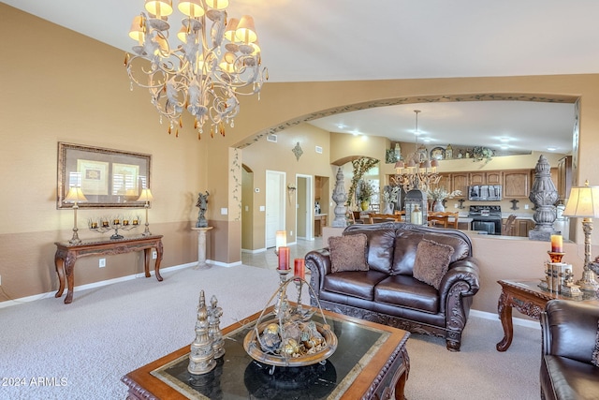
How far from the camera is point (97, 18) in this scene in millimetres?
3545

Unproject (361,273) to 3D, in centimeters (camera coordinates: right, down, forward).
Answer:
(69, 81, 319)

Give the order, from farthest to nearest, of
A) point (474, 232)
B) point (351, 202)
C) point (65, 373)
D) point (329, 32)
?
1. point (351, 202)
2. point (474, 232)
3. point (329, 32)
4. point (65, 373)

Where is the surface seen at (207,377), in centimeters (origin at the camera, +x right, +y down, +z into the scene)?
(-44, 85, 137)

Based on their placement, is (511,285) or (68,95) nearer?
(511,285)

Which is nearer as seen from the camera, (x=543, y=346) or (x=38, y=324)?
(x=543, y=346)

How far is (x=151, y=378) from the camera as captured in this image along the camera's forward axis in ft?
4.38

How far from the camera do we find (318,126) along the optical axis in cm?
870

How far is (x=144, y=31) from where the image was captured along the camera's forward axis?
2195mm

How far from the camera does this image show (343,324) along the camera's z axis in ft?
6.32

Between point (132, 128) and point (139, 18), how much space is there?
275 cm

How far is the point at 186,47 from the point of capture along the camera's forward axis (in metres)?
2.29

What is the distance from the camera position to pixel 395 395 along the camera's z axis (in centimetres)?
183

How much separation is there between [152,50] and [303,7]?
1347 mm

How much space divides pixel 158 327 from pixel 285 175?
5542 mm

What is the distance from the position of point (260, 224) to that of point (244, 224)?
0.40 metres

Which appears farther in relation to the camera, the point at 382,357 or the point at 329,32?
the point at 329,32

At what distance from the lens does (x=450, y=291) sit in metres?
2.50

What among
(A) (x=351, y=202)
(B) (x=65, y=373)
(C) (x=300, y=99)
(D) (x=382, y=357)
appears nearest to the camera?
(D) (x=382, y=357)

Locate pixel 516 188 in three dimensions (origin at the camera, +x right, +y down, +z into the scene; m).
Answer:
(5.89, -0.31, 7.83)

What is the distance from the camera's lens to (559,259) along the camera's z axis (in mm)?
2416

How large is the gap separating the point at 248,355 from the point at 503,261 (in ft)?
9.94

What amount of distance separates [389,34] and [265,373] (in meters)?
2.94
